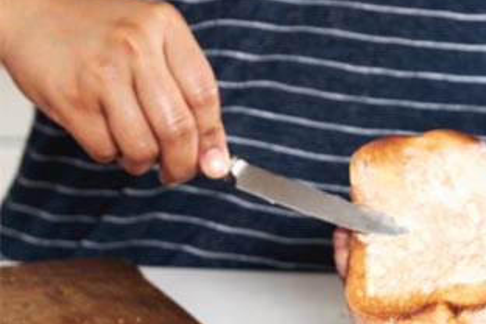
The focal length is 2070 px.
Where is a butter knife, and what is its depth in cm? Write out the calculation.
Location: (309, 200)
Edge pixels: (229, 172), (404, 232)
Span in the image = √((404 − 229)² + (232 − 172)²) = 185 px
True span ≈ 10.1 cm
Depth = focal length × true span / span in the image = 2070 × 10.1 / 185 = 113.0 cm
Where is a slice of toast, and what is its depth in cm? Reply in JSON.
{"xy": [440, 239], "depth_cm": 113.5}
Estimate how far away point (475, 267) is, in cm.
112.1
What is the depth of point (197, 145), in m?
1.155
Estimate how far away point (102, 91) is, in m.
1.138
